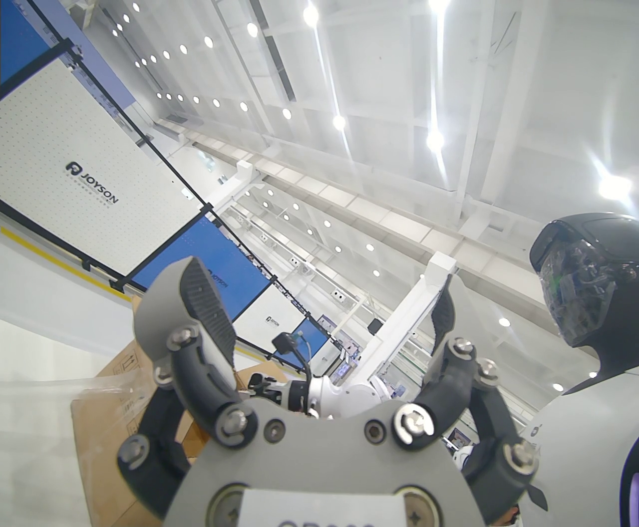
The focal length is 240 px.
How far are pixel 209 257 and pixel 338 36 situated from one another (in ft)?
26.601

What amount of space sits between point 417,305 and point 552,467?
9085 mm

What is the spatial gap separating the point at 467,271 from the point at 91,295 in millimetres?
9678

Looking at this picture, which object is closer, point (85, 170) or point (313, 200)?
point (85, 170)

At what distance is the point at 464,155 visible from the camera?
719.3 cm

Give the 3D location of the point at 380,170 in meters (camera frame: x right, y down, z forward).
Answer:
(2.153, -3.714, 9.461)

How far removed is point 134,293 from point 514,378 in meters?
12.142

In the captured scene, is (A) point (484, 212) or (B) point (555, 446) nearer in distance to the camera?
(B) point (555, 446)

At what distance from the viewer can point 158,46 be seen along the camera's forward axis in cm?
1037.3

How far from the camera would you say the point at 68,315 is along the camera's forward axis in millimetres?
1430

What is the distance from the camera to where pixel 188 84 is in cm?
1165.1

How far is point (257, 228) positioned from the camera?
12.099 metres

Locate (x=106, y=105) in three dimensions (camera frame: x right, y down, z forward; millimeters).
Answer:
(-1891, -1359, 1890)

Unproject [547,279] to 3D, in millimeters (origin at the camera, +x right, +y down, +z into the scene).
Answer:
(402, 29, 414)

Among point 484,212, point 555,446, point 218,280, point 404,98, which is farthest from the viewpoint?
point 484,212

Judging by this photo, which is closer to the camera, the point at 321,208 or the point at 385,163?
the point at 385,163

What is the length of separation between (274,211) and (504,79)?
10.528 meters

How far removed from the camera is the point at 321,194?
11.228 m

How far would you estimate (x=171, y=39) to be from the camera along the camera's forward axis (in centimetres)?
1000.8

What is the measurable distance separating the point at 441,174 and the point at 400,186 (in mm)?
1643

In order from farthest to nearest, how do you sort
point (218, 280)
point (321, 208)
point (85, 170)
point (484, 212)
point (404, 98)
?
point (321, 208)
point (484, 212)
point (404, 98)
point (218, 280)
point (85, 170)

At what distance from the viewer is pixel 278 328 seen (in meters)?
4.388

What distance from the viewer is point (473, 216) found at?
853.3 cm
